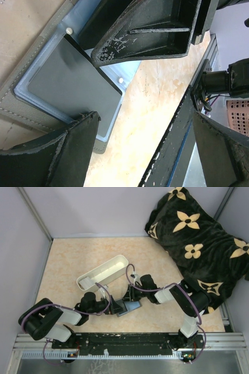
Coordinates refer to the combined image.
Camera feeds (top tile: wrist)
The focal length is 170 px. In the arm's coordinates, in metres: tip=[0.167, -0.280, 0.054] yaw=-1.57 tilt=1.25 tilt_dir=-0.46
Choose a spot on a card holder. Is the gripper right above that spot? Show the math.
Card holder: pixel (2, 101)
Spot straight below the gripper: (108, 115)
Error right in the image ≈ -0.091 m
Error up in the image ≈ 0.007 m
Image right, in the arm's axes = (cos(yaw), sin(yaw)) = (cos(-1.57), sin(-1.57)) = (0.001, -1.000)
Image up, in the arm's axes = (-sin(yaw), cos(yaw)) = (1.000, 0.001)
Move = error right · image right + error up · image up = -0.091 · (0.001, -1.000) + 0.007 · (1.000, 0.001) = (0.007, 0.091) m
Goal = tip + move = (0.167, -0.280) + (0.007, 0.091) = (0.174, -0.189) m
Distance to move = √(0.007² + 0.091²) = 0.091 m
Lined up (within 0.02 m)? 0.091 ≥ 0.02, so no
